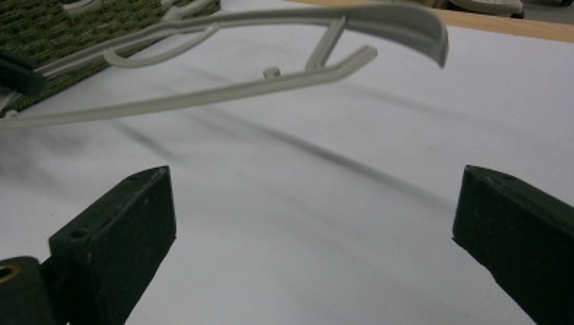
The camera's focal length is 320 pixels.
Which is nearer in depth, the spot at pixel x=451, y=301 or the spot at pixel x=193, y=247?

spot at pixel x=451, y=301

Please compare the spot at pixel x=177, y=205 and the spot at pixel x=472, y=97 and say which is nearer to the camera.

spot at pixel x=177, y=205

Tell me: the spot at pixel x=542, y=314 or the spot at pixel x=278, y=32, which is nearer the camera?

spot at pixel x=542, y=314

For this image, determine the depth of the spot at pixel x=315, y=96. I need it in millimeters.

319

